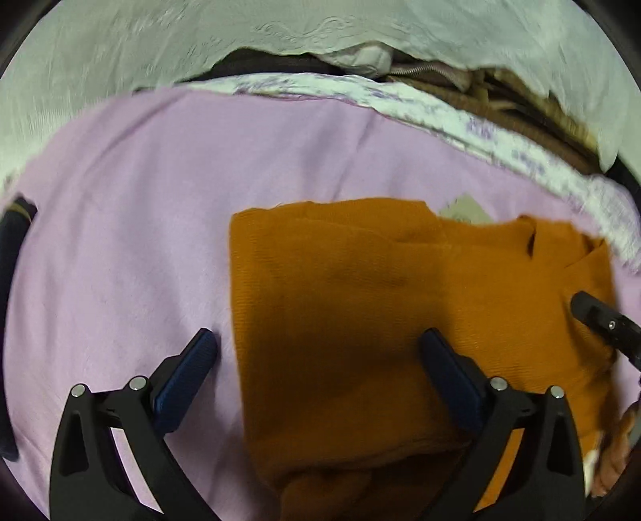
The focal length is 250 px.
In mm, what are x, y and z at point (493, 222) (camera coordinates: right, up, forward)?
(139, 32, 156)

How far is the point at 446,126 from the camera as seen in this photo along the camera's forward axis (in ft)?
0.650

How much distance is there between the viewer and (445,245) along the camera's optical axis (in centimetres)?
12.6

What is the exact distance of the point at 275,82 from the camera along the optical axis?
0.245 metres

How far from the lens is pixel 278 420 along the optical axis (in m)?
0.083

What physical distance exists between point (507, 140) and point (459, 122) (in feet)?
0.244

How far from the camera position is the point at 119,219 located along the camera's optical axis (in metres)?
0.134

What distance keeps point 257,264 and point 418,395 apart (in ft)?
0.305

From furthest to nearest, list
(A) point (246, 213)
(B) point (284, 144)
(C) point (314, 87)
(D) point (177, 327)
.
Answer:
(C) point (314, 87)
(B) point (284, 144)
(A) point (246, 213)
(D) point (177, 327)

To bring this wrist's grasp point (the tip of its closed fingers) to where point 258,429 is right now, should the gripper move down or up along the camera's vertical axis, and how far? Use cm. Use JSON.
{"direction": "down", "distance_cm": 3.2}

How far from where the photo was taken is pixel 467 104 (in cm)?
30.8

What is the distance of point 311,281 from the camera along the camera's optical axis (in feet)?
0.348

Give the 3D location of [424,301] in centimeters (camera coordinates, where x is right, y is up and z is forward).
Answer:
(5.2, -1.8, 11.0)

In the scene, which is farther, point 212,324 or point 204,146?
point 204,146

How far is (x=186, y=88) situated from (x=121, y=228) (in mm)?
253

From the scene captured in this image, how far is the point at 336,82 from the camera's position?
0.246 m

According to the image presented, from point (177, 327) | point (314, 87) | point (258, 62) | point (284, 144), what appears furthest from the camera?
point (258, 62)

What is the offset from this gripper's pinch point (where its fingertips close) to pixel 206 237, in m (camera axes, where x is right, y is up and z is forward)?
(-0.066, 0.050, 0.005)

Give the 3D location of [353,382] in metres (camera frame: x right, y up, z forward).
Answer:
(0.015, -0.050, 0.094)

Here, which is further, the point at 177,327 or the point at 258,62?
the point at 258,62

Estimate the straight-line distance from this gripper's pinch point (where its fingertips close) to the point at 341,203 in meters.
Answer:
0.074

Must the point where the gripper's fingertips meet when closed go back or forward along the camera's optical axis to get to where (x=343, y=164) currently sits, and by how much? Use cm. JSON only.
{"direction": "forward", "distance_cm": 4.1}

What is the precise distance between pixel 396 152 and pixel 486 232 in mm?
96

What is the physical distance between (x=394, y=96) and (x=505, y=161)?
0.477ft

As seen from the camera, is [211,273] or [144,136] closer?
[211,273]

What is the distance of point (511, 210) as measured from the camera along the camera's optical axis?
0.533 ft

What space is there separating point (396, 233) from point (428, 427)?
9.9 centimetres
